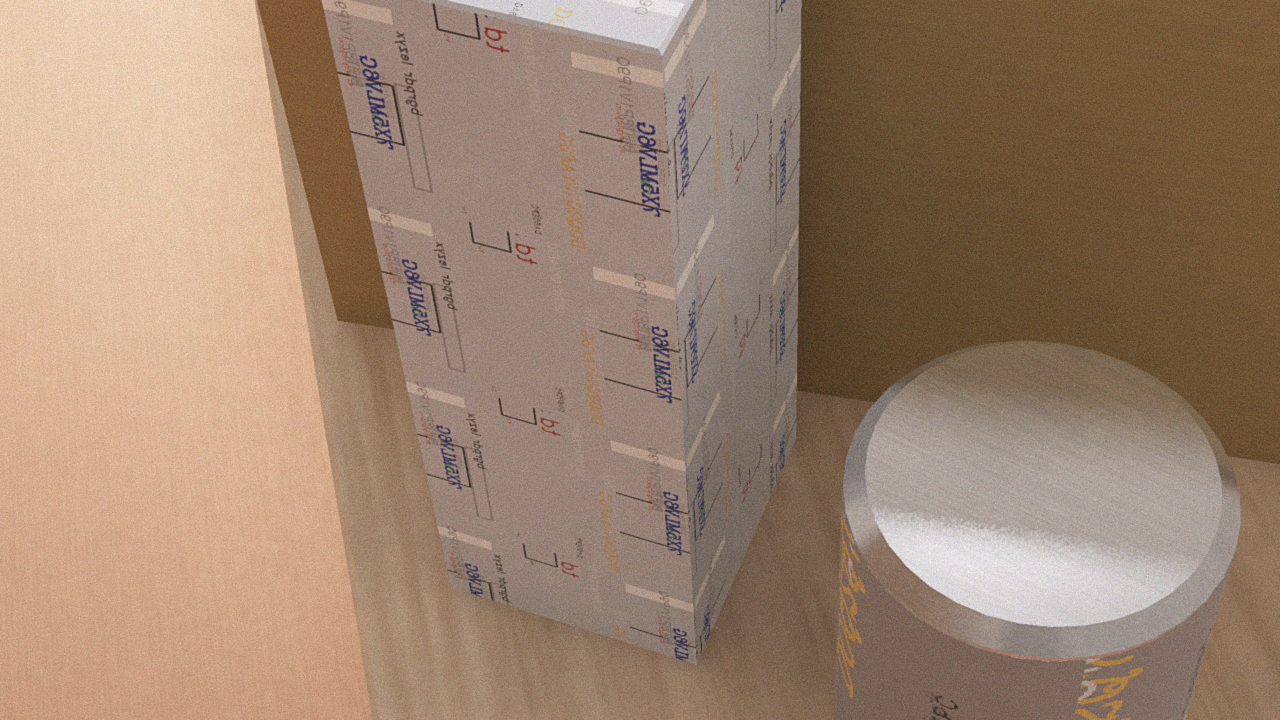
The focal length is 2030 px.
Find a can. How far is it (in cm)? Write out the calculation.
Location: (1030, 542)
Opposite edges: (841, 530), (1239, 530)
Apparent size = 1239 - 841 = 398 px
Real size: about 7.3 cm
Depth = focal length * real size / apparent size = 2030 * 7.3 / 398 = 37.2 cm
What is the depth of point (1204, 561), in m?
0.368
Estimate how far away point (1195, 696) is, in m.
0.474
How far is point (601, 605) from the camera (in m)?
0.481
